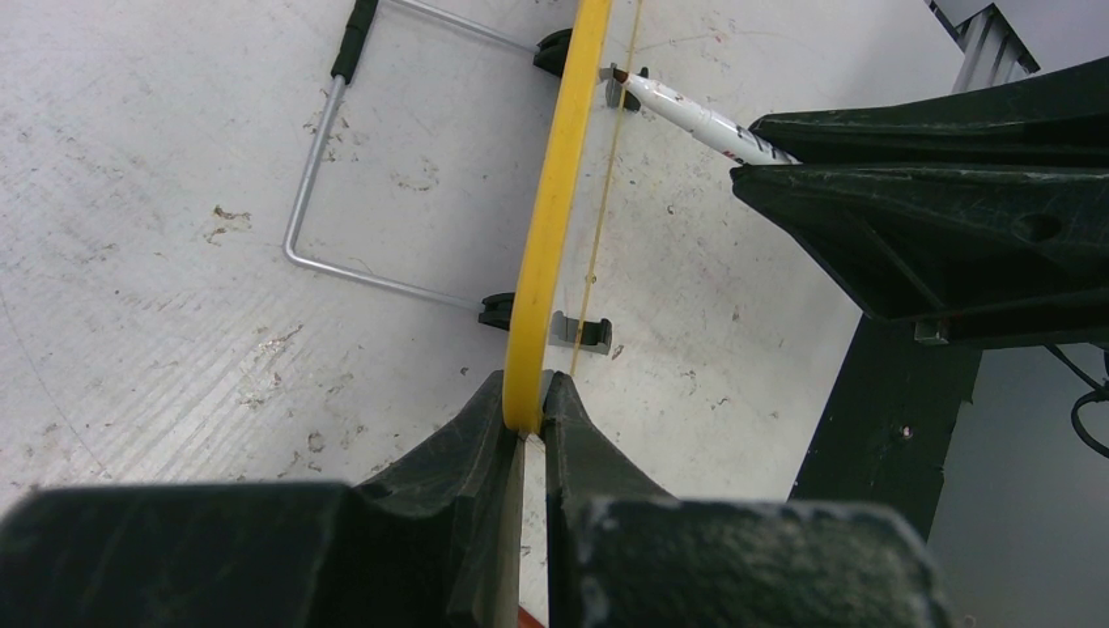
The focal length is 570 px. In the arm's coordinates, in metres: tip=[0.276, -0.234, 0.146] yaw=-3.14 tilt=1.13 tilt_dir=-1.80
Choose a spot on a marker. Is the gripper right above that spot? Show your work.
Marker: at (714, 130)
Going straight down, the gripper lands at: (416, 405)
Gap right in the image ~ 0.053 m
Gap up in the image ~ 0.080 m
Image right, in the arm's axes = (cos(yaw), sin(yaw)) = (cos(-3.14), sin(-3.14)) = (-1.000, -0.002)
Image up, in the arm's axes = (-sin(yaw), cos(yaw)) = (0.002, -1.000)
Move = gap right * image right + gap up * image up = 0.053 * (-1.000, -0.002) + 0.080 * (0.002, -1.000) = (-0.053, -0.080) m
Goal = tip + move = (0.276, -0.234) + (-0.053, -0.080) = (0.223, -0.314) m
Length of the move = sqrt((-0.053)**2 + (-0.080)**2) = 0.096 m
Lined up (within 0.02 m)? 0.096 >= 0.02, so no
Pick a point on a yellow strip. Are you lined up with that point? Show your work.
Yellow strip: at (540, 264)
Going straight down, the gripper lands at: (416, 405)
Gap right in the image ~ -0.025 m (as if seen from straight overhead; perspective puts the point's pixel right of the landing spot)
Gap up in the image ~ 0.013 m
Image right, in the arm's axes = (cos(yaw), sin(yaw)) = (cos(-3.14), sin(-3.14)) = (-1.000, -0.002)
Image up, in the arm's axes = (-sin(yaw), cos(yaw)) = (0.002, -1.000)
Move = gap right * image right + gap up * image up = -0.025 * (-1.000, -0.002) + 0.013 * (0.002, -1.000) = (0.025, -0.013) m
Goal = tip + move = (0.276, -0.234) + (0.025, -0.013) = (0.301, -0.247) m
Length of the move = sqrt(0.025**2 + (-0.013)**2) = 0.028 m
Lined up (within 0.02 m)? 0.028 >= 0.02, so no
